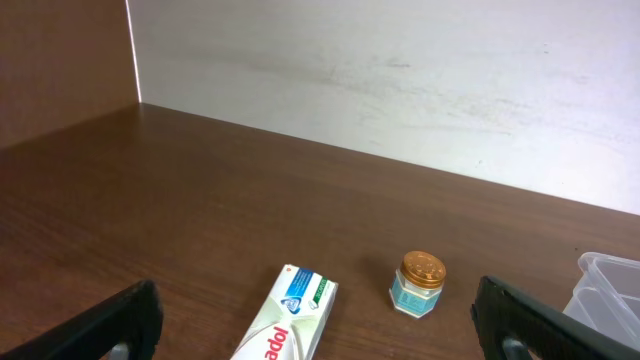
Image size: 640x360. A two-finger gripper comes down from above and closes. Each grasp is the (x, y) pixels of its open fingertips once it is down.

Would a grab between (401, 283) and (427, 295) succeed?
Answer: No

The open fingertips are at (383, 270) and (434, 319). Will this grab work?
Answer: Yes

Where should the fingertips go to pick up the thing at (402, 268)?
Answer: [[382, 274], [447, 305]]

